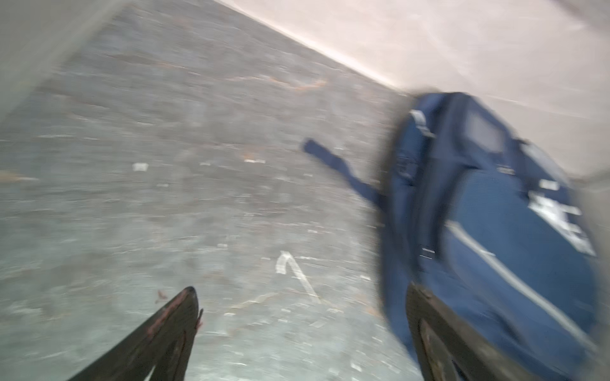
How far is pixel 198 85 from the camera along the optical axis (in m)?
0.327

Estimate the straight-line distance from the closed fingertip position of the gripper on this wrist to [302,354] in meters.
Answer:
0.197

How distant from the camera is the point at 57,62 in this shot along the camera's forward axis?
0.280m

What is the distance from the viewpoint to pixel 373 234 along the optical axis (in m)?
0.326

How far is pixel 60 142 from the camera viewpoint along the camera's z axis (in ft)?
0.812

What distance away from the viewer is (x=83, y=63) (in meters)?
0.289

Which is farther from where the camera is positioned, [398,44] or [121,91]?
[398,44]

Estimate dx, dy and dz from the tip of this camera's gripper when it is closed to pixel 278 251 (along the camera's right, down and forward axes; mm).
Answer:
(-31, 33, 181)

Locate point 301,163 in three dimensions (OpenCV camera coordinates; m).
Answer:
(-0.003, -0.028, 0.334)

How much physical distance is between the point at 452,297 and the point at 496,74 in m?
0.429

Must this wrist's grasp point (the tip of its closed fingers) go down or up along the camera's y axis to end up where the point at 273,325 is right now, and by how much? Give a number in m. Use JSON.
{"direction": "down", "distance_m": 0.102}

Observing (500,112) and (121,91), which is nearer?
(121,91)

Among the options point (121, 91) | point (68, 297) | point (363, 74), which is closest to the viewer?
point (68, 297)

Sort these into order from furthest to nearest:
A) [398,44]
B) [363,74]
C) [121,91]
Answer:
1. [363,74]
2. [398,44]
3. [121,91]

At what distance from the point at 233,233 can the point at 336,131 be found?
23.5 centimetres

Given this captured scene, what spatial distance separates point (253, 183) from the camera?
298 mm

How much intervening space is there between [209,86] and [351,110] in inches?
9.90

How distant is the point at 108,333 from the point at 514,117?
0.784 metres

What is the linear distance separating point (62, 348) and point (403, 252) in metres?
0.364

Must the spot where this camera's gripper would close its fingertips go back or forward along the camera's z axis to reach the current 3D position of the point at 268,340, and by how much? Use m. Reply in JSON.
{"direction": "forward", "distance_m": 0.143}

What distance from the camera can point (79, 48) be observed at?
0.295 m

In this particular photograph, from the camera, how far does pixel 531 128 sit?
50.6cm

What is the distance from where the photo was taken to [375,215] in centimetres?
34.0

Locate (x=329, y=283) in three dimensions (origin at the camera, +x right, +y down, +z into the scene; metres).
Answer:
(0.034, 0.124, 0.279)

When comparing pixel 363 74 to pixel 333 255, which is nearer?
pixel 333 255

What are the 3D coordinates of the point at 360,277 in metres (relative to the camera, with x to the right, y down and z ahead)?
(0.078, 0.123, 0.295)

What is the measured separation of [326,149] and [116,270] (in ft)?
0.987
